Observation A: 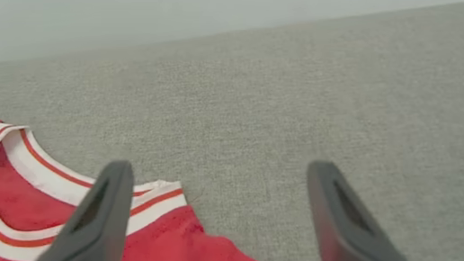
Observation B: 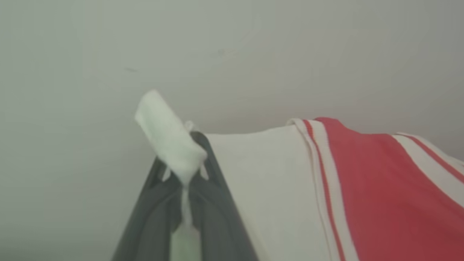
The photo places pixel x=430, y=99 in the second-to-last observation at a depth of 30 cm.
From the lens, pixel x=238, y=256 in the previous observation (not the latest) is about 21 cm away.
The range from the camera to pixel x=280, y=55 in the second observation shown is 26 cm.
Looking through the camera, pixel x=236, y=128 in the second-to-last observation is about 29 cm away.
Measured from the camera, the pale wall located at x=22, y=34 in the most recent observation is 23 cm away.
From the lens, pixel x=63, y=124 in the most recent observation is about 28 cm away.
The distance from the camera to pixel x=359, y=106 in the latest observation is 28 cm.
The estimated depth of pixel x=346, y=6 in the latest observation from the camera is 24 cm.
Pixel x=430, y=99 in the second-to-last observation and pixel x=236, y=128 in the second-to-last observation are 13 cm apart.
